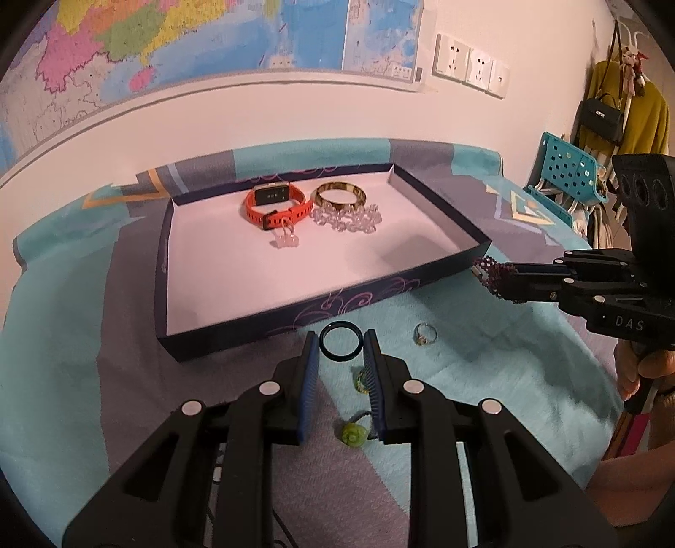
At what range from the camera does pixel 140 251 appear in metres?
0.215

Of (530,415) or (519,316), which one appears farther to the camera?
(519,316)

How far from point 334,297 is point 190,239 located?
0.555 feet

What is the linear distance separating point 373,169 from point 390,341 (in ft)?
0.809

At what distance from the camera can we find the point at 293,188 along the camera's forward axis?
28.3 cm

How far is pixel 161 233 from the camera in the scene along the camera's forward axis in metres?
0.194

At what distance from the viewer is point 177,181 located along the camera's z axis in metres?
0.285

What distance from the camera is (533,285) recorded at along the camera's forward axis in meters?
0.129

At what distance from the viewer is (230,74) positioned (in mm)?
239

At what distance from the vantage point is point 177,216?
0.815 ft

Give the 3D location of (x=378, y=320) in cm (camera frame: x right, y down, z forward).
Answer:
(3.0, 3.6, 19.4)

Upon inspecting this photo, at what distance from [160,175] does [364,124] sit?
319 millimetres

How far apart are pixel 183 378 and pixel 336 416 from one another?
103 mm

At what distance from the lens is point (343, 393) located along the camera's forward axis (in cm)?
15.1

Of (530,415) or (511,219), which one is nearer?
(530,415)

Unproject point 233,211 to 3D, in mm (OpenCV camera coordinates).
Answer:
(-120, -70, 272)

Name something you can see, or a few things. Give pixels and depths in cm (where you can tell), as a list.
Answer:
- gold bangle (340,194)
- orange watch (277,202): 29.0 cm
- small silver ring (425,334)
- green flower ring (353,433)
- dark ring (340,341)
- yellowish trinket (362,381)
